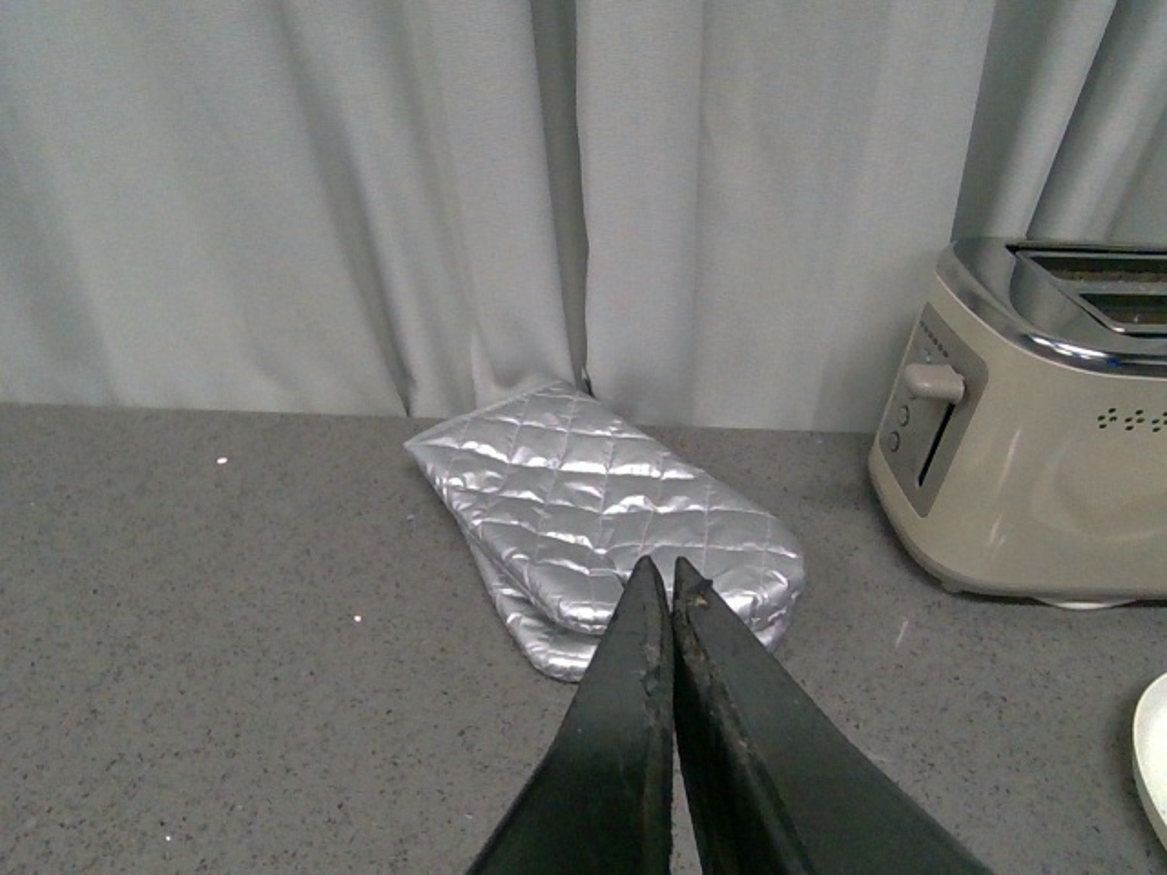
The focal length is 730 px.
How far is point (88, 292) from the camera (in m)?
0.56
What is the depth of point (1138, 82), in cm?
46.2
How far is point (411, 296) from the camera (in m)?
0.56
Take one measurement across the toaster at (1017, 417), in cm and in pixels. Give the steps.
Physical size ≈ 22.1 cm
Opposite edges: (1017, 243), (1017, 595)
Apparent size = 595 - 243 = 352 px
